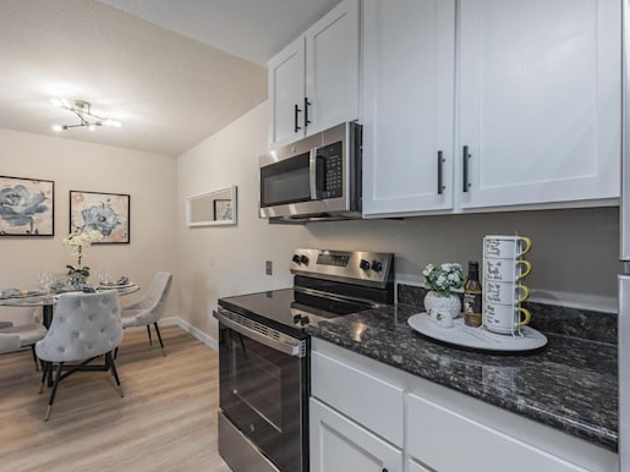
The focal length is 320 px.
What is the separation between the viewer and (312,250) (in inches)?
82.8

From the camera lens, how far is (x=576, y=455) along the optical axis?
2.17 ft

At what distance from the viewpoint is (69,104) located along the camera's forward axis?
8.59 ft

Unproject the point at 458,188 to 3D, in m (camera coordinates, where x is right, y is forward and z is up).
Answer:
(0.48, 1.15, 0.16)

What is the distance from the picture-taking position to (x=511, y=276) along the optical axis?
1.09 m

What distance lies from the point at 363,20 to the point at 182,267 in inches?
150

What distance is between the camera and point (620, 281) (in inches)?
20.4

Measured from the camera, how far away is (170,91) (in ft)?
8.26

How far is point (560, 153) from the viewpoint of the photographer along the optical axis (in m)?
0.94

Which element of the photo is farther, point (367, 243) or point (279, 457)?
point (367, 243)

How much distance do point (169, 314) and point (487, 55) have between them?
14.8ft

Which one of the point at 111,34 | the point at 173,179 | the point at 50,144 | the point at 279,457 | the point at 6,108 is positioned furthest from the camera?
the point at 173,179

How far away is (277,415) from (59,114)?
333 cm

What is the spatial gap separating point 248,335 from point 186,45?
5.81 ft

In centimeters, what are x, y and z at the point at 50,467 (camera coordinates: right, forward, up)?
(-147, 166, -128)

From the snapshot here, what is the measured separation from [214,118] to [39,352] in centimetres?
243

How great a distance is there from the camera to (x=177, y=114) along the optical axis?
9.79 feet

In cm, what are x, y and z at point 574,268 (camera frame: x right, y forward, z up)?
(88, 118, -11)

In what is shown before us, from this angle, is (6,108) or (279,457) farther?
(6,108)

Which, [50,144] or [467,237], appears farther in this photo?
[50,144]

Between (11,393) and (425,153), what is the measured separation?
11.4 ft

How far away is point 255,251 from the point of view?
2.83 metres

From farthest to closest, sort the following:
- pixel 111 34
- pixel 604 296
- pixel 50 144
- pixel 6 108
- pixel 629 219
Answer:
pixel 50 144
pixel 6 108
pixel 111 34
pixel 604 296
pixel 629 219
